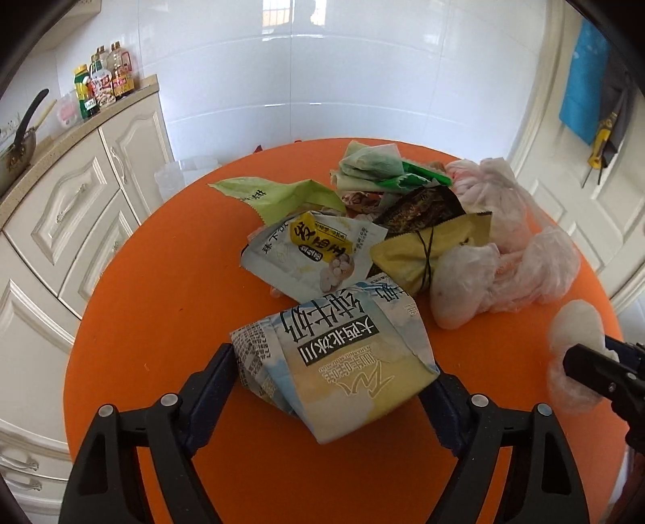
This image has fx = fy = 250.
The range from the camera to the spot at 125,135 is 494 mm.
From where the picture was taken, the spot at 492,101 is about 738 mm away.
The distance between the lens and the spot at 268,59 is 662 mm.
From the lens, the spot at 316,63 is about 692 mm away.
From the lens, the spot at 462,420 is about 63 mm away.
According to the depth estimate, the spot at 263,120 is 874 mm from the camera.
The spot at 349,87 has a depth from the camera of 773 mm.
